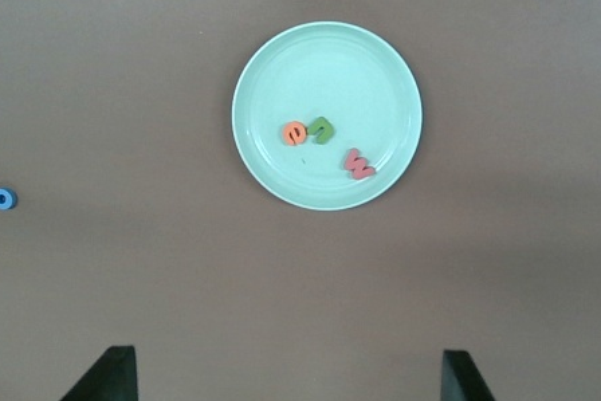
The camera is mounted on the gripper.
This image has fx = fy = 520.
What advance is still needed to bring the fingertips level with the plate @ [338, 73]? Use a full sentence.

The axial distance from the jaws to the plate @ [338, 73] is 40.1 cm.

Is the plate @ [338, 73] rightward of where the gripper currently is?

yep

